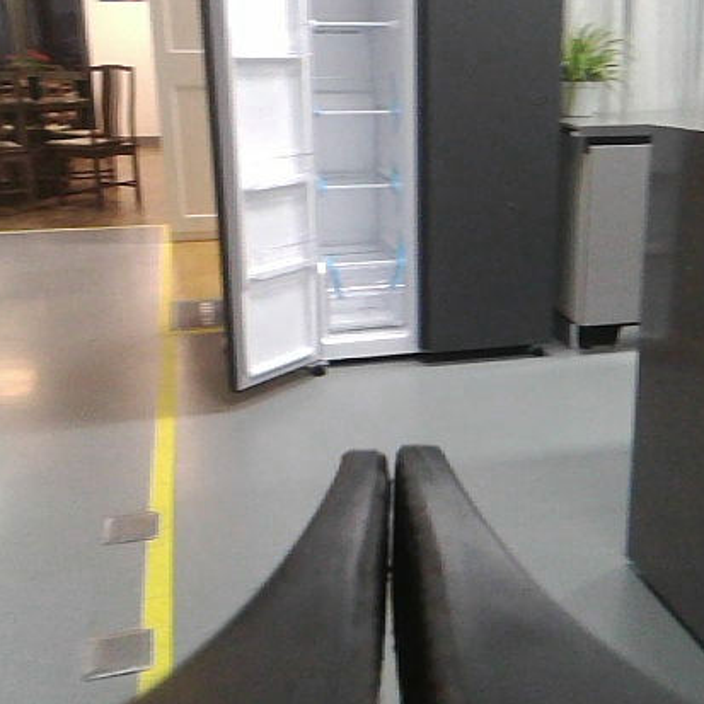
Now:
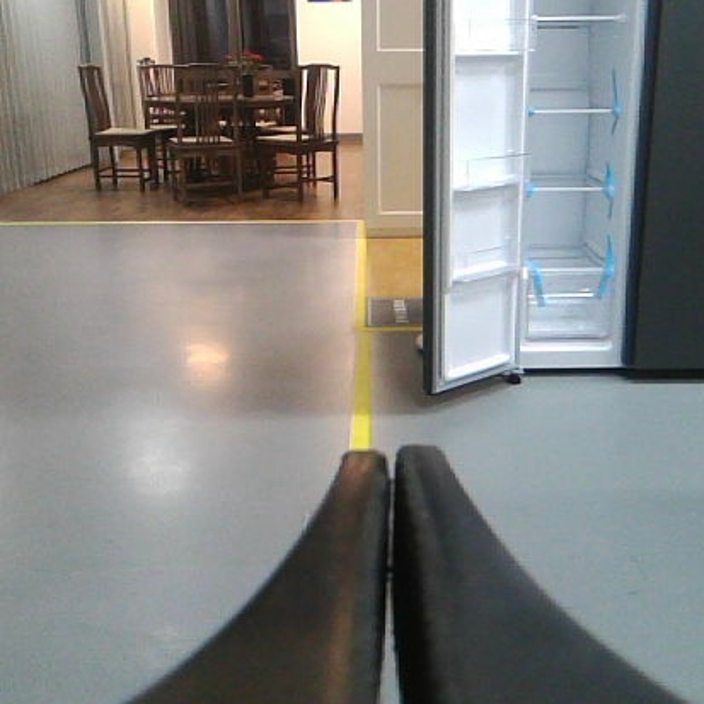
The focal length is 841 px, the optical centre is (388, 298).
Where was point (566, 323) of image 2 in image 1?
[366, 314]
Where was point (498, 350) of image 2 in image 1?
[301, 344]
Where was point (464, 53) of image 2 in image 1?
[243, 56]
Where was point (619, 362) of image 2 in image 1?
[416, 347]
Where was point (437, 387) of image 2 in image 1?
[241, 384]
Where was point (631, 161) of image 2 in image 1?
[413, 158]
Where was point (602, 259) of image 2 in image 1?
[395, 252]
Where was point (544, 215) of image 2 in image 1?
[339, 212]
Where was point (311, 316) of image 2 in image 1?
[113, 324]
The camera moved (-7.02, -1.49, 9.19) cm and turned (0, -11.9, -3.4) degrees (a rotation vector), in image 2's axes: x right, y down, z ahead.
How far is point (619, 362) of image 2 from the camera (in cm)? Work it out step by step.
Same point in image 1: (416, 347)
Lens distortion: small
With the camera's turn undone = (416, 347) rotated by (0, 11.9, 3.4) degrees = (591, 355)
Shift in x = 591 - 619 = -28 px
Pixels from centre = 591 - 388 = 203 px
Depth = (focal length * move right - pixels from centre * move ahead) / shift = (841 * (-7.02) - 203 * 9.19) / (-28) = (-5903.82 - 1865.57) / (-28) = -7769.39 / (-28) = 277.5 cm
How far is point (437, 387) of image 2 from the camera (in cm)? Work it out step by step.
Same point in image 1: (241, 384)
Lens distortion: small
With the camera's turn undone = (241, 384) rotated by (0, 11.9, 3.4) degrees = (412, 379)
Shift in x = 412 - 437 = -25 px
Pixels from centre = 412 - 388 = 24 px
Depth = (focal length * move right - pixels from centre * move ahead) / shift = (841 * (-7.02) - 24 * 9.19) / (-25) = (-5903.82 - 220.56) / (-25) = -6124.38 / (-25) = 245.0 cm
